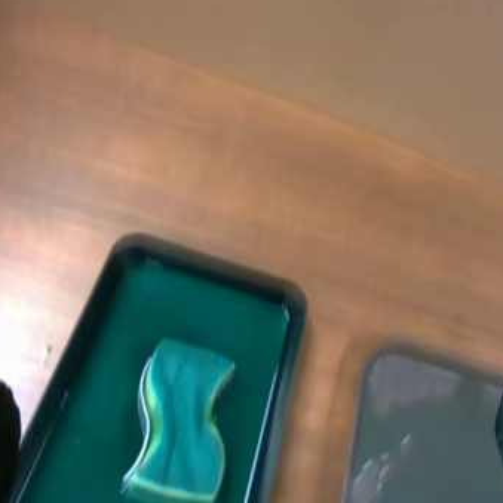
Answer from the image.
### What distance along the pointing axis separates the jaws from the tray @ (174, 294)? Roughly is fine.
Around 32 centimeters.

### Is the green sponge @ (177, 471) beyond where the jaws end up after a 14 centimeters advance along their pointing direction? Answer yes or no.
Yes.

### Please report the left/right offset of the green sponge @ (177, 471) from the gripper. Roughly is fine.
6 centimeters to the left.

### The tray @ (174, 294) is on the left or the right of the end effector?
Left.

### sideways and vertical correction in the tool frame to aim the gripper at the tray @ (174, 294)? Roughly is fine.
8 centimeters to the left and 18 centimeters down.

